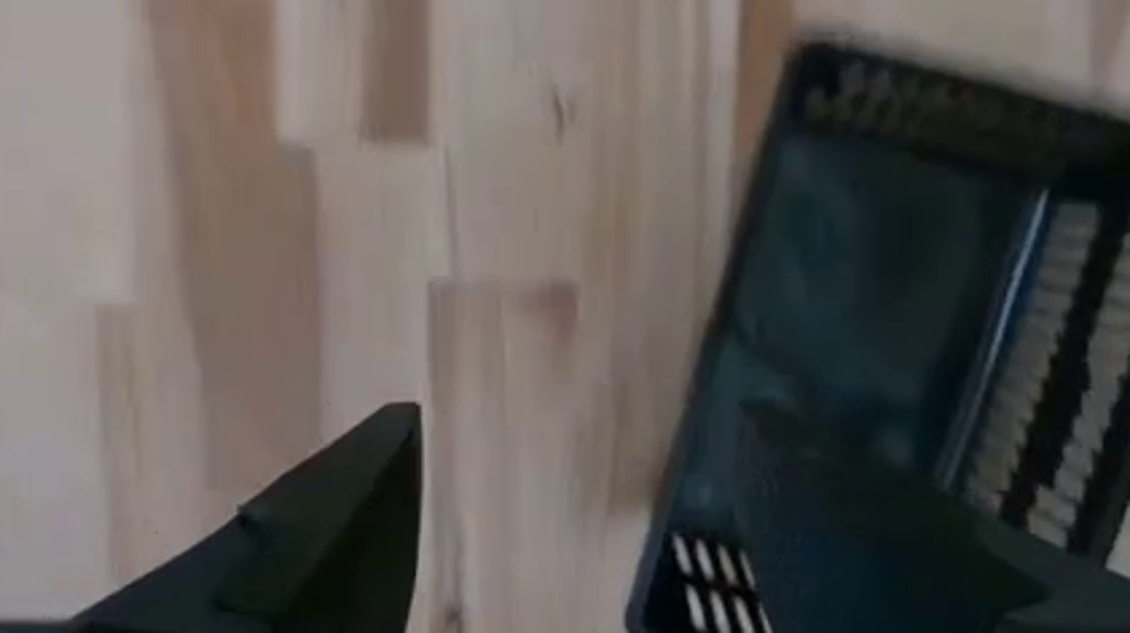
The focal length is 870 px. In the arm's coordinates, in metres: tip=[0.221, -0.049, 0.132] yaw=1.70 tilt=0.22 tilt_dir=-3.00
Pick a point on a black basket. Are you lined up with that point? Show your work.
Black basket: at (981, 232)
Spot straight below the gripper: (545, 294)
Error right in the picture ~ 0.128 m
Error up in the picture ~ 0.019 m
Picture right, in the arm's axes = (cos(yaw), sin(yaw)) = (cos(1.70), sin(1.70)) = (-0.129, 0.992)
Picture up, in the arm's axes = (-sin(yaw), cos(yaw)) = (-0.992, -0.129)
Move = error right * picture right + error up * picture up = 0.128 * (-0.129, 0.992) + 0.019 * (-0.992, -0.129) = (-0.035, 0.125) m
Target = tip + move = (0.221, -0.049) + (-0.035, 0.125) = (0.186, 0.076) m
Length of the move = sqrt((-0.035)**2 + 0.125**2) = 0.130 m
Lined up (within 0.02 m)? 0.130 >= 0.02, so no
